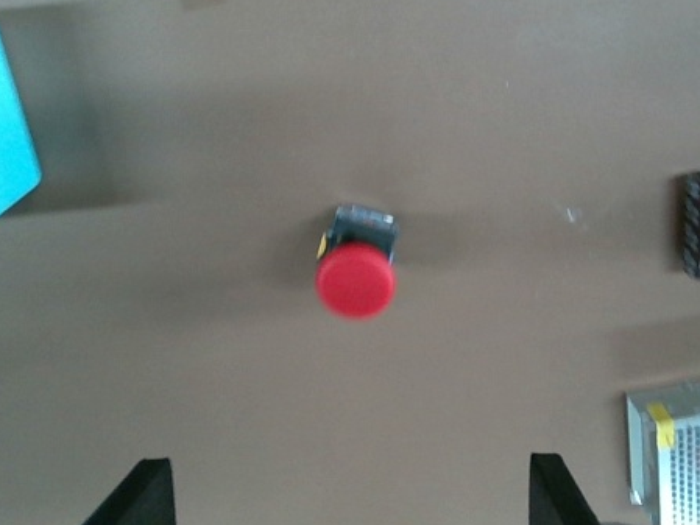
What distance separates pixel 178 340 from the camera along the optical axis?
390 mm

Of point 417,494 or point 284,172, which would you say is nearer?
point 284,172

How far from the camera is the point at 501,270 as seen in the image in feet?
1.199

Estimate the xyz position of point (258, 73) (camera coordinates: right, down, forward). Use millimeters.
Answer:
(-49, -102, 328)

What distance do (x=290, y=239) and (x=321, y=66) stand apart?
102mm

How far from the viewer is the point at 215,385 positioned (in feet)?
1.317

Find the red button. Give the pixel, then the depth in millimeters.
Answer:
(356,270), 288 millimeters

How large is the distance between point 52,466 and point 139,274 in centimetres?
16.1

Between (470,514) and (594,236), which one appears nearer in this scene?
(594,236)

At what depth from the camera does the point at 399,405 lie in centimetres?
40.4

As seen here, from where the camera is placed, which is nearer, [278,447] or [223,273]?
[223,273]

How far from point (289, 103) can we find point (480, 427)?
0.246 metres

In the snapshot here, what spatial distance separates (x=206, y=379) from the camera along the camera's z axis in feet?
1.312

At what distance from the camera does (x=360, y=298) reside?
0.294 m

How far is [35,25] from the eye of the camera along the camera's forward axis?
32.3 centimetres

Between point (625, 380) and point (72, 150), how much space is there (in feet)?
1.214

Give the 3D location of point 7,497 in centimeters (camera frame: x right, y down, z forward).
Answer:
(-23.7, 16.3, 43.9)

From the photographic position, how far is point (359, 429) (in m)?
0.411
